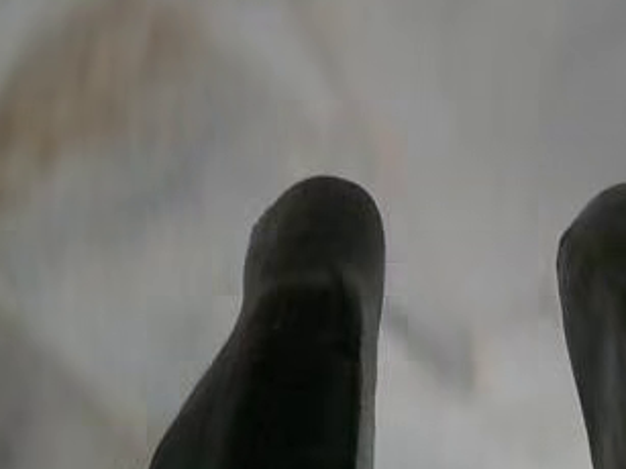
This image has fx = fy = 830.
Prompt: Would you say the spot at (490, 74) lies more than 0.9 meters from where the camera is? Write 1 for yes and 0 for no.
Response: 0

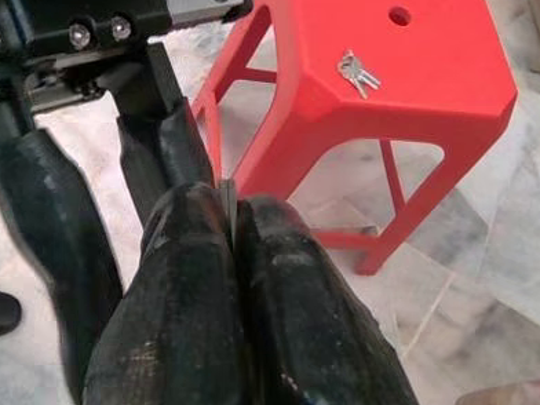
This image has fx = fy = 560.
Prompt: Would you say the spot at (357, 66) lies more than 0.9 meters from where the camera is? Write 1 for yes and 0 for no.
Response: 0

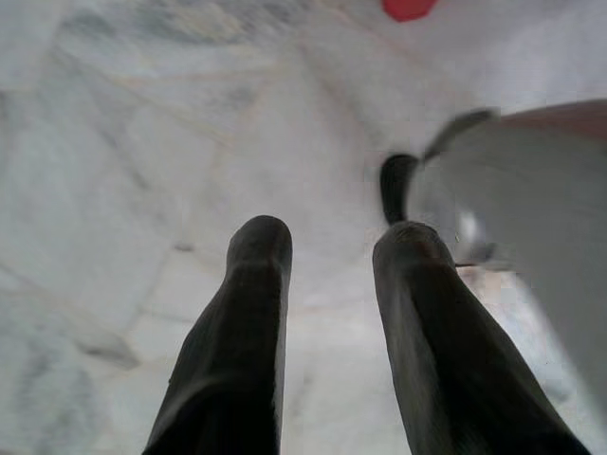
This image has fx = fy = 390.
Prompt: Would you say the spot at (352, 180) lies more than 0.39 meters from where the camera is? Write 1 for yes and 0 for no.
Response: 1

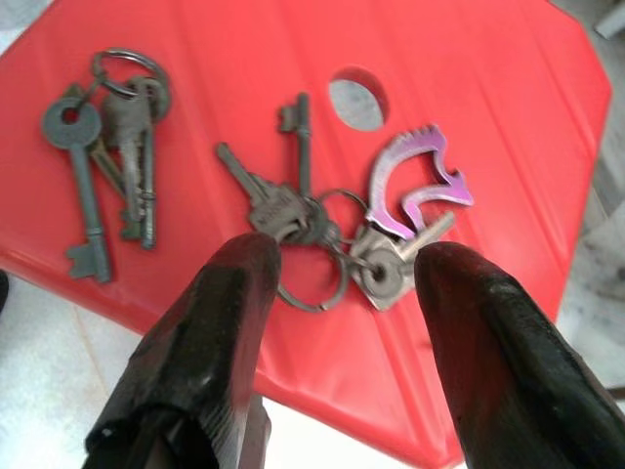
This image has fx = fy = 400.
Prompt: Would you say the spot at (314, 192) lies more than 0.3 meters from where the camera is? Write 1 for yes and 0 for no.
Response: 0

